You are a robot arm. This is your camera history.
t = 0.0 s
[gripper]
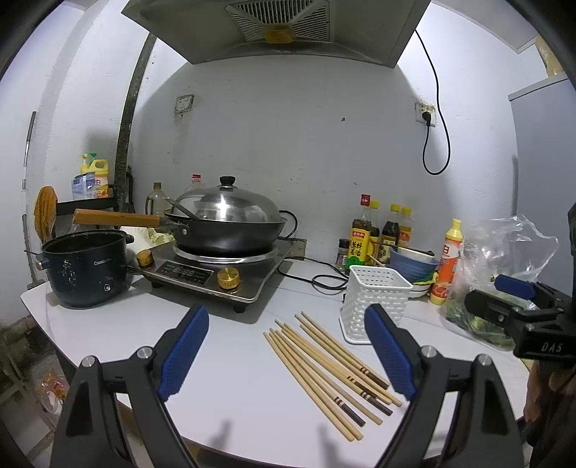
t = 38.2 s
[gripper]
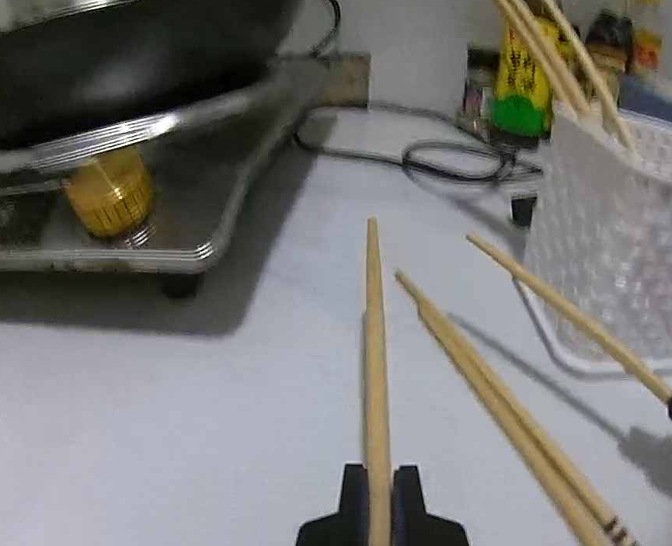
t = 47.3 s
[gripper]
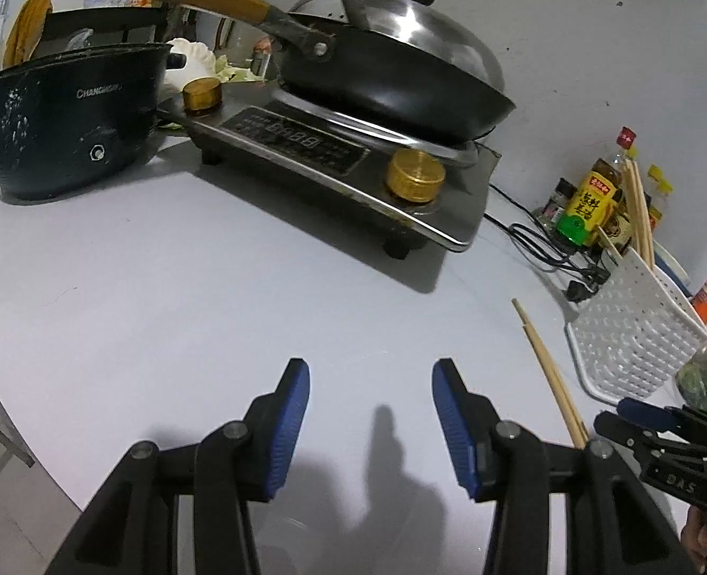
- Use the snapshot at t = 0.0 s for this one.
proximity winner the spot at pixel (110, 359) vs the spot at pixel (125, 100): the spot at pixel (110, 359)
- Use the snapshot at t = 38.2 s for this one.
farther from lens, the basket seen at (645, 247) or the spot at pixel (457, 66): the spot at pixel (457, 66)
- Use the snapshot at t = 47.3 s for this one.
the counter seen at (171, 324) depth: 16.7 cm
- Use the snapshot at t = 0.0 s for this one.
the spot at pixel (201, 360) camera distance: 27.6 cm
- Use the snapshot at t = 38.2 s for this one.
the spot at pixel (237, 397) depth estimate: 21.1 cm
